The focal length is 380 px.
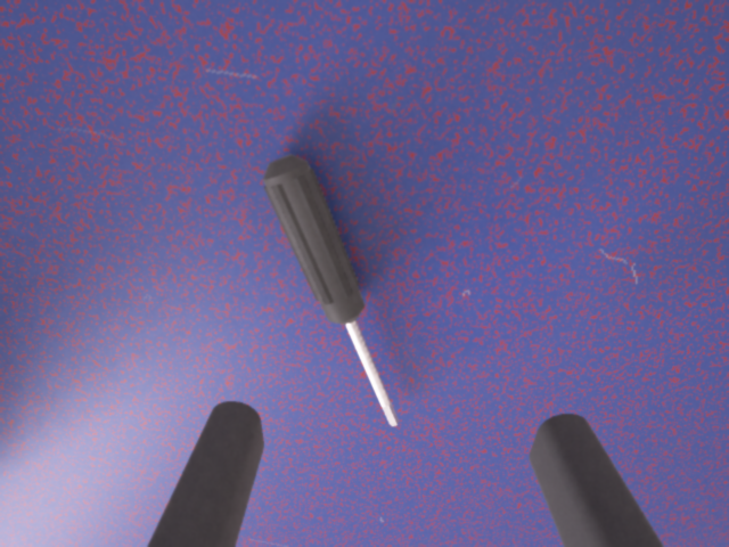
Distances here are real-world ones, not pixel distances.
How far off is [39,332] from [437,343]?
0.134 m

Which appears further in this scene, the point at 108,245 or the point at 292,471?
the point at 292,471

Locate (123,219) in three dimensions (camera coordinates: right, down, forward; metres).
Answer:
(-0.070, -0.016, 0.112)

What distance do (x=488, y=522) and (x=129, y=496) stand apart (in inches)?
6.21

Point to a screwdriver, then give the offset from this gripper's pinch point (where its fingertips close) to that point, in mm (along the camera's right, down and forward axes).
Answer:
(321, 254), offset (-20, -49, -1)

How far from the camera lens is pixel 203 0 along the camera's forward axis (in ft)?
0.292

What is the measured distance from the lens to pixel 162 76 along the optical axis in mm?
96

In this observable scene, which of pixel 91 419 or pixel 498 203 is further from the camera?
pixel 91 419

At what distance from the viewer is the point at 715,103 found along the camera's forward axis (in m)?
0.099

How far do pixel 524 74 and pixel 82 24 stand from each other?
10.7 centimetres

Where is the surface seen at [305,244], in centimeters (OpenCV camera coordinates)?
(-1.5, -0.8, 10.1)

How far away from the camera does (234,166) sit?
0.105m

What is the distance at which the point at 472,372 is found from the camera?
5.38 inches

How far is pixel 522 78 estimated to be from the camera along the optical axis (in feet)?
0.316

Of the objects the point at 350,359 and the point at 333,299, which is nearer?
the point at 333,299

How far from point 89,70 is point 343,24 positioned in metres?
0.064

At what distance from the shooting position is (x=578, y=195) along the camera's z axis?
109 millimetres

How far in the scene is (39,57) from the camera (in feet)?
0.308
